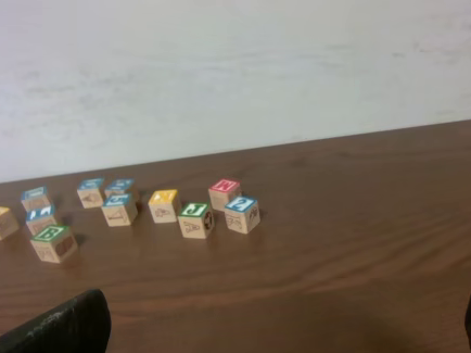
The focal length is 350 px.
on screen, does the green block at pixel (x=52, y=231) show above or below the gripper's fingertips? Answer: above
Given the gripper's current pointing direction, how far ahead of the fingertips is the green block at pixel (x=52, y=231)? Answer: 10.6 inches
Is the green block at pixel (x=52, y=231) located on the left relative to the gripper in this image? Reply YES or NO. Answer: YES
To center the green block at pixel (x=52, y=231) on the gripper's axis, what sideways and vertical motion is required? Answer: 10.3 inches to the left, 5.2 inches down
